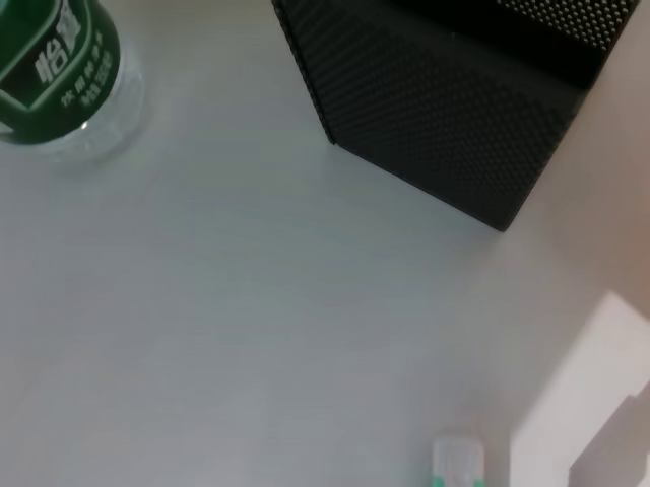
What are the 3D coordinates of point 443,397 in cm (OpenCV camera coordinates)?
(3.6, 5.0, 20.0)

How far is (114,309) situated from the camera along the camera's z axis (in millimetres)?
223

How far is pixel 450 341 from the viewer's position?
0.668 feet

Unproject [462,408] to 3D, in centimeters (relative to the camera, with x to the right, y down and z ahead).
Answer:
(4.2, 5.3, 19.9)

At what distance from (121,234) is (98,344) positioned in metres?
0.04

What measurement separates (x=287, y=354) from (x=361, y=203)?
0.06 m

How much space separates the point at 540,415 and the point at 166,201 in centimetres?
14.9

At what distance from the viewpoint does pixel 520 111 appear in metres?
0.12

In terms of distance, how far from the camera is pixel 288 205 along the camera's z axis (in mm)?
222

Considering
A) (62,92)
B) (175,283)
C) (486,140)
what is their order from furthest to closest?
(175,283) → (62,92) → (486,140)

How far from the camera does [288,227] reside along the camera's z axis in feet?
0.72

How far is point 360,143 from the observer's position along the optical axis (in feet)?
0.67

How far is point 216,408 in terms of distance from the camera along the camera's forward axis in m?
0.21

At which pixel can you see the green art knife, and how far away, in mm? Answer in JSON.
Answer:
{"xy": [458, 465], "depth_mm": 192}

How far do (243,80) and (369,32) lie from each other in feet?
0.39

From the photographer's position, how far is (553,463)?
0.630 ft

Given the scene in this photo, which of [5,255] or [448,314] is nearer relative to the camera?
[448,314]

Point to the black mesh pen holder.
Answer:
(458,112)

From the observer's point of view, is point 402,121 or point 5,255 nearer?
point 402,121
